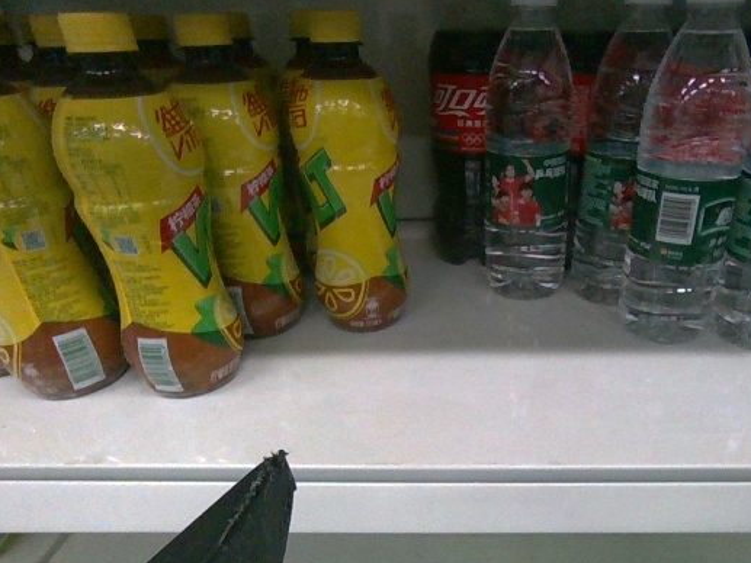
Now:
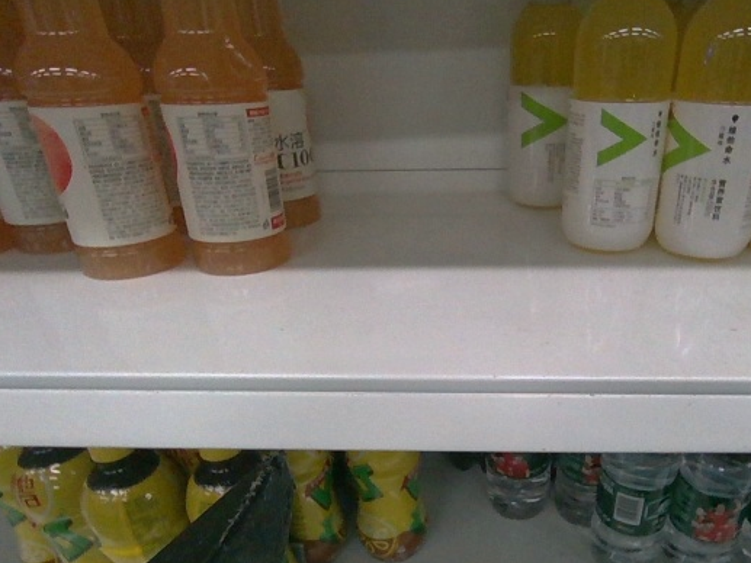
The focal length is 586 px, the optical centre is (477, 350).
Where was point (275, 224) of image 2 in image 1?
out of view
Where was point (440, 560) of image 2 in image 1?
[425, 330]
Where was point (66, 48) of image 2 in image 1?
out of view
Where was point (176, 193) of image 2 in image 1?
out of view
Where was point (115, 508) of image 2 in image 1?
out of view
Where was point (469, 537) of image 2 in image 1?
[463, 313]
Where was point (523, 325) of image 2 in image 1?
out of view
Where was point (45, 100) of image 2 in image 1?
out of view
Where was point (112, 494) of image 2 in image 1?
out of view
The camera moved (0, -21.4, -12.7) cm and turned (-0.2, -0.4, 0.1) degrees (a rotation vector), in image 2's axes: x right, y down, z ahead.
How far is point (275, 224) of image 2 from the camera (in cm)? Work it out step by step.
Same point in image 1: out of view, so can't triangulate
Depth ≈ 38.1 cm
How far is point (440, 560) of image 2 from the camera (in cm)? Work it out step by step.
Same point in image 1: (425, 330)
Lens distortion: small
Without the rotation = (425, 330) rotated by (0.2, 0.4, -0.1) degrees = (429, 328)
Disparity in y = 328 - 560 = -232 px
Pixels from centre = 328 - 350 = -22 px
Depth = (focal length * move down - pixels from centre * move ahead) / disparity = (586 * (-21.4) - (-22) * (-12.7)) / (-232) = (-12540.4 - 279.4) / (-232) = -12819.8 / (-232) = 55.3 cm
